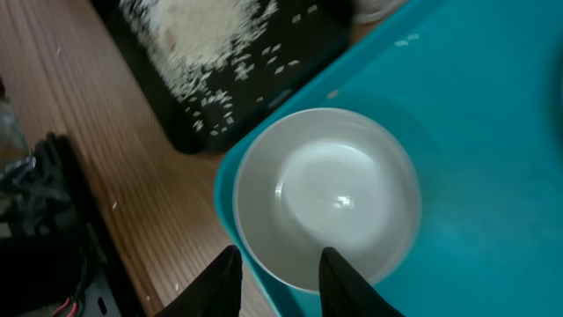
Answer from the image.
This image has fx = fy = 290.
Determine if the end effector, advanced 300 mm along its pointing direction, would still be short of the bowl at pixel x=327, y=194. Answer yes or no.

no

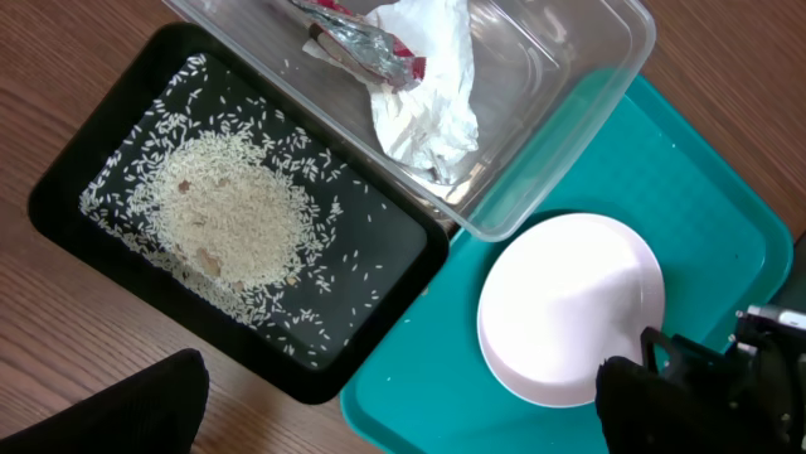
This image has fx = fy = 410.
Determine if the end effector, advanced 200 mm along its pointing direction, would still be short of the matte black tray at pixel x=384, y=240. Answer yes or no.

yes

